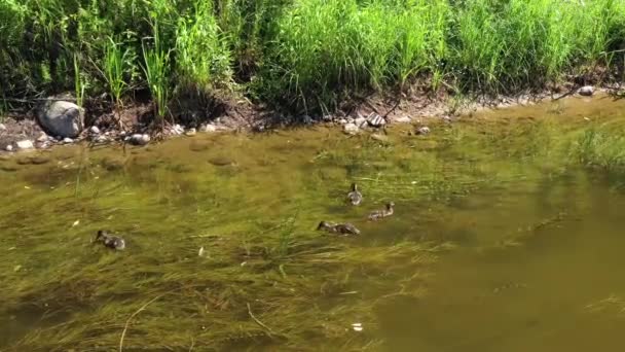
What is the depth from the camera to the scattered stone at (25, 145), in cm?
728.1
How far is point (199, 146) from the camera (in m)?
7.305
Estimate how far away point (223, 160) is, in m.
6.941
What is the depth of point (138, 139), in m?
7.363
